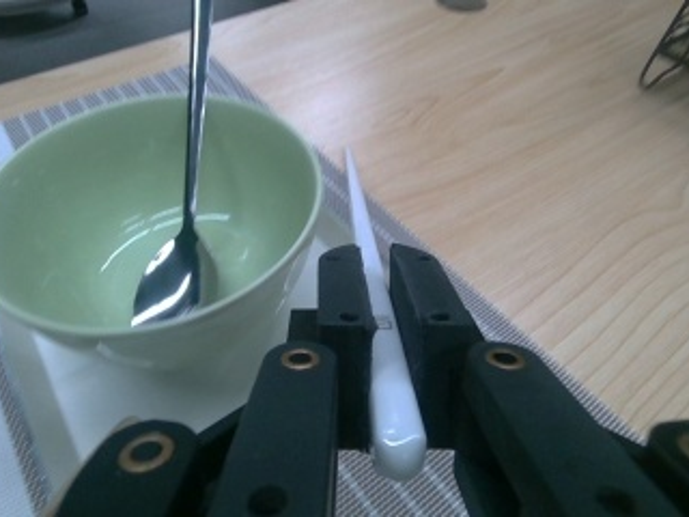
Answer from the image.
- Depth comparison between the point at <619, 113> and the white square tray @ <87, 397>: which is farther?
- the point at <619, 113>
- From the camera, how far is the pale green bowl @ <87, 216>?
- roughly 19.7 centimetres
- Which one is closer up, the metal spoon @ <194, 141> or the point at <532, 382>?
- the point at <532, 382>
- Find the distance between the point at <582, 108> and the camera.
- roughly 33.4 centimetres
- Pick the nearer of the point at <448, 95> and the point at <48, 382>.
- the point at <48, 382>
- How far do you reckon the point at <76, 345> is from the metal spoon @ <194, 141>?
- roughly 10.0 centimetres
